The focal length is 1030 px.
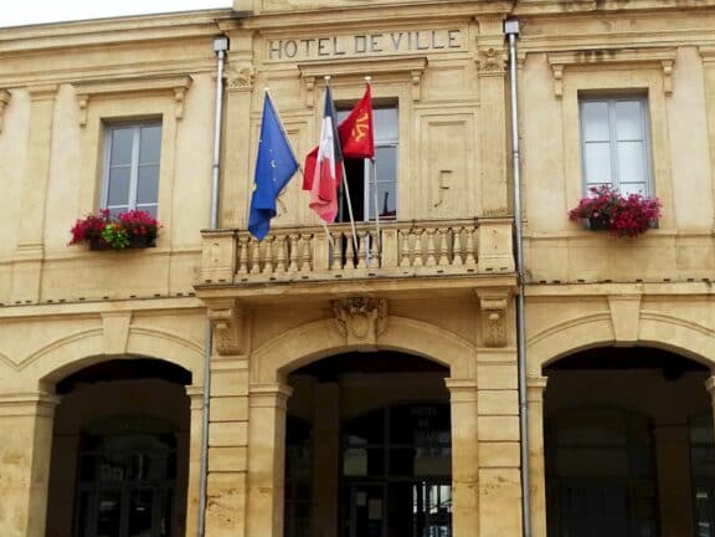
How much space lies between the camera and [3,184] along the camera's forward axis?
1495 cm

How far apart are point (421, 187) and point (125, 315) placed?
14.0ft

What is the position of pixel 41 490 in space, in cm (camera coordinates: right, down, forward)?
(-421, 295, 1421)

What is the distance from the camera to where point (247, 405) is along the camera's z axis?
13383mm

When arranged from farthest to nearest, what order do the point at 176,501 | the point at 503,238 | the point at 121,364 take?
the point at 176,501 > the point at 121,364 > the point at 503,238

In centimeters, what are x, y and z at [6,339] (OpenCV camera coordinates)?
(-475, 96, 1433)

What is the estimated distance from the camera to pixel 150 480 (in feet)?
66.7

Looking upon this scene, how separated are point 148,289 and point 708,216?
7.42 m

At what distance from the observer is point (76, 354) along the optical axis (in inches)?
553

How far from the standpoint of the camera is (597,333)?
12.8 m

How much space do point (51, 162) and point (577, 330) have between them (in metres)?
7.72

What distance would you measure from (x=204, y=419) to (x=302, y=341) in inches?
63.1

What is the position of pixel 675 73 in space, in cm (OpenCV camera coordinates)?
(423, -258, 1344)

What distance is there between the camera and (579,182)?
13342 millimetres

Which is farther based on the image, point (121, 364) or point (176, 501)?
point (176, 501)

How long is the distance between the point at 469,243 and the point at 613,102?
3.10 metres

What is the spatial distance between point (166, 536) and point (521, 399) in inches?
396

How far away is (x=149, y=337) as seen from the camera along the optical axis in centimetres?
1387

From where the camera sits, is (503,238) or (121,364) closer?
(503,238)

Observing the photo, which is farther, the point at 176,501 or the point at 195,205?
the point at 176,501

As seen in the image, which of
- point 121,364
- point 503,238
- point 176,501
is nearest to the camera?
point 503,238

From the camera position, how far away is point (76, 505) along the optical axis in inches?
804

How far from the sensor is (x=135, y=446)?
20.5m
